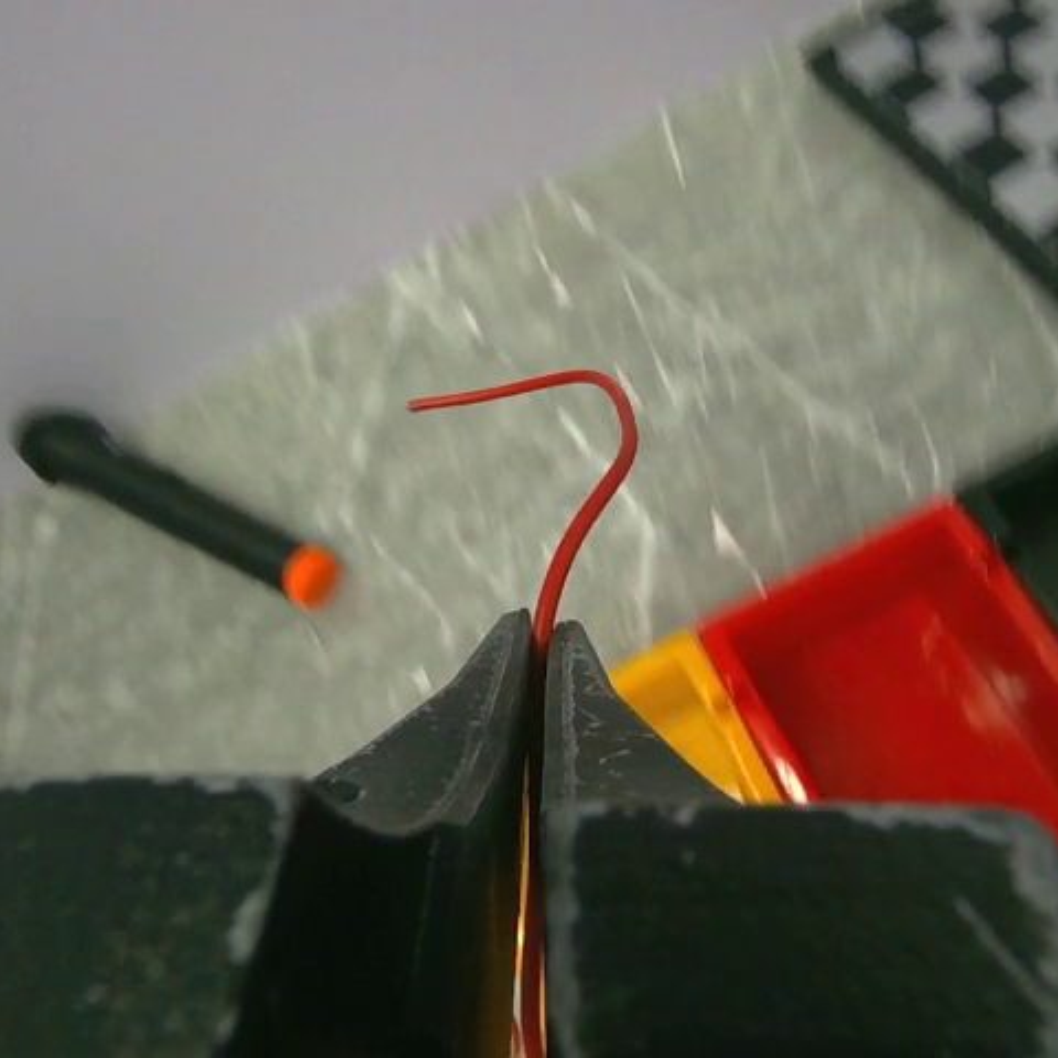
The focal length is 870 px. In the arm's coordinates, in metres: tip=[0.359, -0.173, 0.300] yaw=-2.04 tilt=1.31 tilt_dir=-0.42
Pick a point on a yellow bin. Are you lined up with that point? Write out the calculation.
Yellow bin: pixel (673, 684)
Going straight down, the gripper lands at: (697, 821)
Offset right in the picture ≈ -0.003 m
Offset up in the picture ≈ 0.050 m
Picture right, in the arm's axes = (cos(yaw), sin(yaw)) = (cos(-2.04), sin(-2.04)) = (-0.452, -0.892)
Picture up, in the arm's axes = (-sin(yaw), cos(yaw)) = (0.892, -0.452)
Move = offset right × picture right + offset up × picture up = -0.003 × (-0.452, -0.892) + 0.050 × (0.892, -0.452) = (0.046, -0.020) m
Goal = tip + move = (0.359, -0.173) + (0.046, -0.020) = (0.405, -0.193) m
Length of the move = √(0.046² + (-0.020)²) = 0.050 m
Lined up (within 0.02 m)? 0.050 ≥ 0.02, so no
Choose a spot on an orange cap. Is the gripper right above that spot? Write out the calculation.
Orange cap: pixel (309, 571)
Going straight down, the gripper lands at: (697, 821)
Offset right in the picture ≈ -0.201 m
Offset up in the picture ≈ 0.129 m
Picture right, in the arm's axes = (cos(yaw), sin(yaw)) = (cos(-2.04), sin(-2.04)) = (-0.452, -0.892)
Picture up, in the arm's axes = (-sin(yaw), cos(yaw)) = (0.892, -0.452)
Move = offset right × picture right + offset up × picture up = -0.201 × (-0.452, -0.892) + 0.129 × (0.892, -0.452) = (0.206, 0.121) m
Goal = tip + move = (0.359, -0.173) + (0.206, 0.121) = (0.565, -0.052) m
Length of the move = √(0.206² + 0.121²) = 0.239 m
Lined up (within 0.02 m)? 0.239 ≥ 0.02, so no
